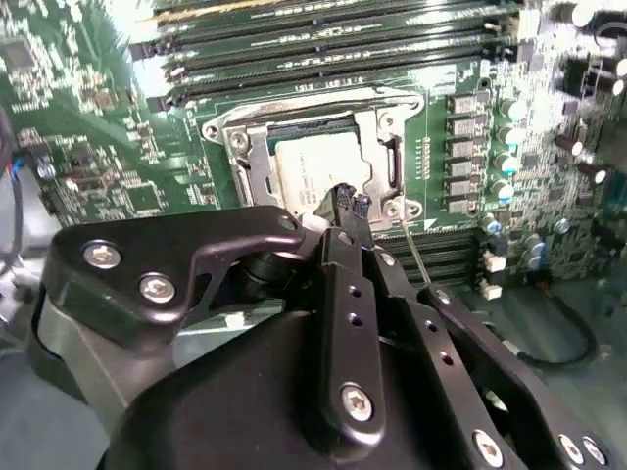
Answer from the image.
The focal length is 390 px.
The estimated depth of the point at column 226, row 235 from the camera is 97 mm.
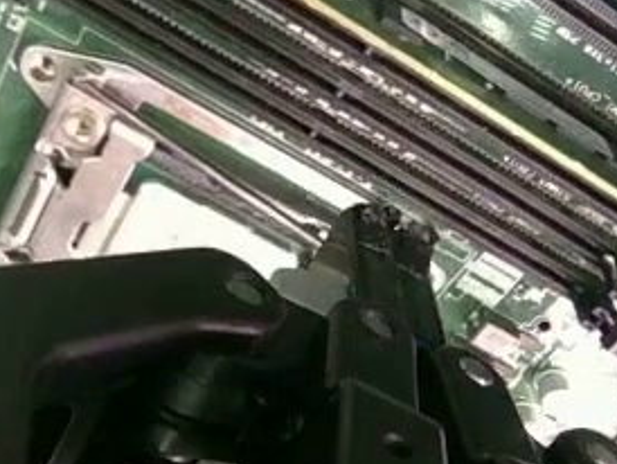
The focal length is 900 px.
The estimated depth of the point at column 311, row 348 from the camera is 118 mm.
